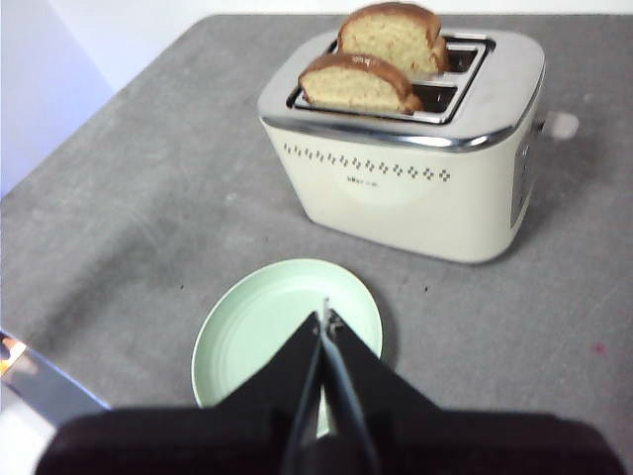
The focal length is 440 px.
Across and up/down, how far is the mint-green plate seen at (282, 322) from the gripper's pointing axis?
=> It's 0.045 m to the left and 0.192 m down.
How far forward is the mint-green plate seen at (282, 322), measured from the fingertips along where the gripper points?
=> About 0.305 m along the axis.
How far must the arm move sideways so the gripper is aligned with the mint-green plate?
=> It comes to 0.045 m to the left.
